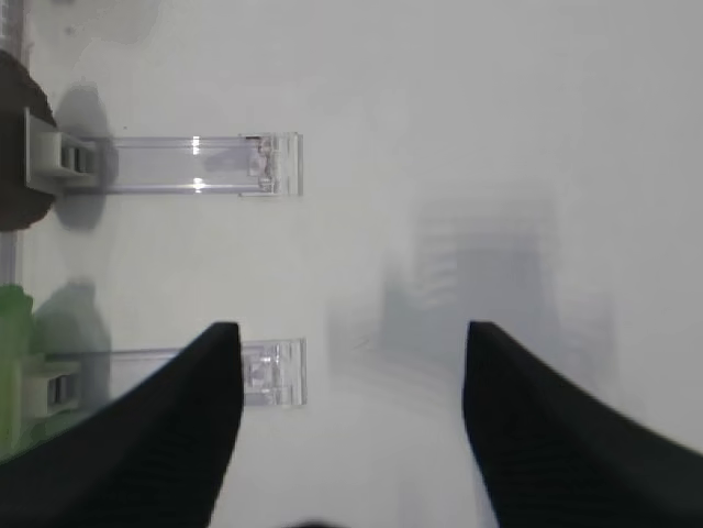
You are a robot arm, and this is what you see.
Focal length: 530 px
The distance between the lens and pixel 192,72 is 32.4 centimeters.
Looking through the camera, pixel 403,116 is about 32.8 centimeters away.
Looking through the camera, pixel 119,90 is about 32.2 centimeters away.
